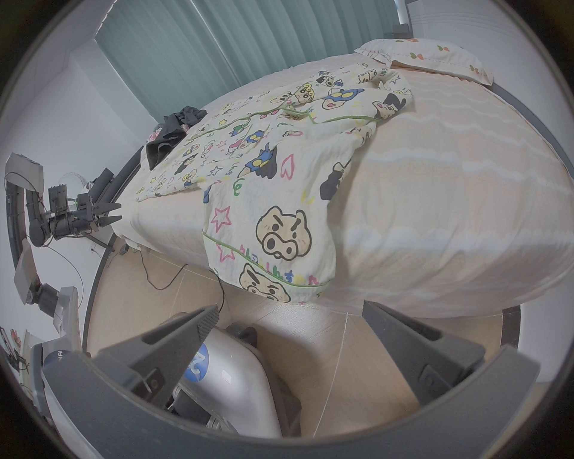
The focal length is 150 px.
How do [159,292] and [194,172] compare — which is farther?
[159,292]

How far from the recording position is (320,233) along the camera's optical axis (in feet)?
0.348

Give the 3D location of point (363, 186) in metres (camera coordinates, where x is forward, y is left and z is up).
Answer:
(0.113, -0.061, 0.034)

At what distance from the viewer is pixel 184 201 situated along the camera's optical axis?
0.684ft

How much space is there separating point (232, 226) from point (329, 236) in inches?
3.36

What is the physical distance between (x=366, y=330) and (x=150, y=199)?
67.1cm

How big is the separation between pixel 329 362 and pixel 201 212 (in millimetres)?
508

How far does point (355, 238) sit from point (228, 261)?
0.363 ft

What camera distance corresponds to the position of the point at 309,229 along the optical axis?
109mm

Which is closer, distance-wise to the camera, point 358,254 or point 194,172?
point 358,254

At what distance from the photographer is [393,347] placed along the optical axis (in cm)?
5.7

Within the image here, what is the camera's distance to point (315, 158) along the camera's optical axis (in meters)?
0.118

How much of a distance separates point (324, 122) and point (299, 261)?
0.471 ft

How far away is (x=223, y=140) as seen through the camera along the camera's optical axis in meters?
0.264

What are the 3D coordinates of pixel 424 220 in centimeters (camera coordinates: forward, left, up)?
(8.4, -9.4, 0.6)

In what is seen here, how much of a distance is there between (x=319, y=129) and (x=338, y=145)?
0.040 meters

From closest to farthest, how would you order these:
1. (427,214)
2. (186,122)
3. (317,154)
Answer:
(427,214)
(317,154)
(186,122)

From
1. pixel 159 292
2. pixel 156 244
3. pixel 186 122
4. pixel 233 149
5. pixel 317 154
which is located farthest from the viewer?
pixel 159 292

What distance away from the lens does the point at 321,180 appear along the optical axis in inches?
4.46

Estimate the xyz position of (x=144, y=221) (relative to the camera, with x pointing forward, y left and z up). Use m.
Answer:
(0.286, 0.338, 0.019)

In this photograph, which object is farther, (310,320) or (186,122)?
(186,122)

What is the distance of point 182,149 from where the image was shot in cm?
37.1

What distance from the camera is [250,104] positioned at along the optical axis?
0.342m
